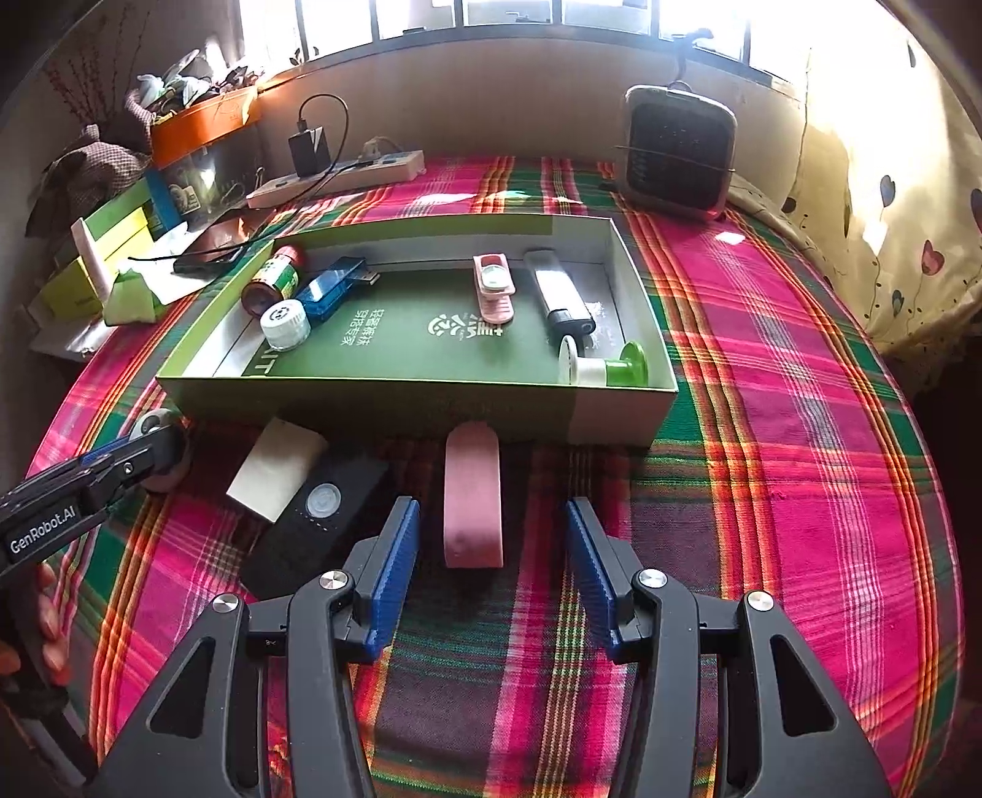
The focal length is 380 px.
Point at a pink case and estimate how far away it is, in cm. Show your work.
Position in the image: (472, 477)
Endpoints: (444, 496), (500, 494)
Apparent size = √((500 − 444)² + (496 − 494)²) = 56 px
Real size ≈ 1.7 cm
Distance from the camera = focal length × real size ÷ apparent size = 380 × 1.7 ÷ 56 = 11.5 cm
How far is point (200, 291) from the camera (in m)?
0.264
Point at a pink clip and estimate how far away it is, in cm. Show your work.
Position in the image: (492, 278)
Endpoints: (477, 292), (514, 285)
Apparent size = √((514 − 477)² + (292 − 285)²) = 38 px
Real size ≈ 1.9 cm
Distance from the camera = focal length × real size ÷ apparent size = 380 × 1.9 ÷ 38 = 19.0 cm
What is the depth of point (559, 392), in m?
0.123
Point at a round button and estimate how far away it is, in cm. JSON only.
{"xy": [325, 497], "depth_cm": 11.5}
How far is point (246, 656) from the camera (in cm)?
5.3
